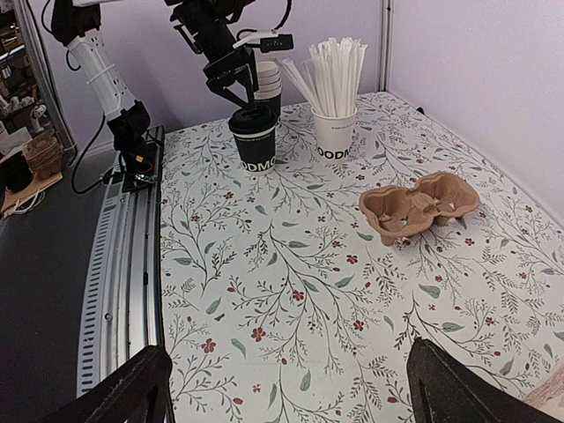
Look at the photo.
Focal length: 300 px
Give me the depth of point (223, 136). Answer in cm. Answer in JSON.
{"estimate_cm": 72.7}
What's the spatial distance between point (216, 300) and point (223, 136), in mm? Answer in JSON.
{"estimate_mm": 464}
